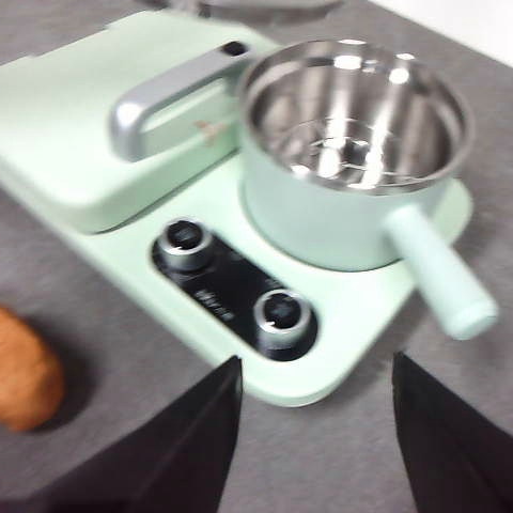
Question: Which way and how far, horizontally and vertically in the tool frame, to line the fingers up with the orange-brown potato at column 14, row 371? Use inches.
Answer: Left by 7.1 inches / down by 3.8 inches

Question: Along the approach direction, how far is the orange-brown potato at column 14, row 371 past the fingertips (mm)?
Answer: Approx. 138 millimetres

